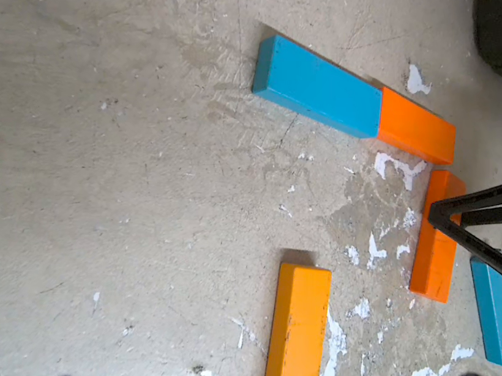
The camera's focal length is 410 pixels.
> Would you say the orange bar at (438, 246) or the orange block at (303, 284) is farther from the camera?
the orange bar
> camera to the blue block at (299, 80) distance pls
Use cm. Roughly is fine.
roughly 23 centimeters
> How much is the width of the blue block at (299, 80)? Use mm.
roughly 33 millimeters
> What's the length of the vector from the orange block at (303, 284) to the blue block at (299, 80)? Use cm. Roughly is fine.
roughly 10 centimeters
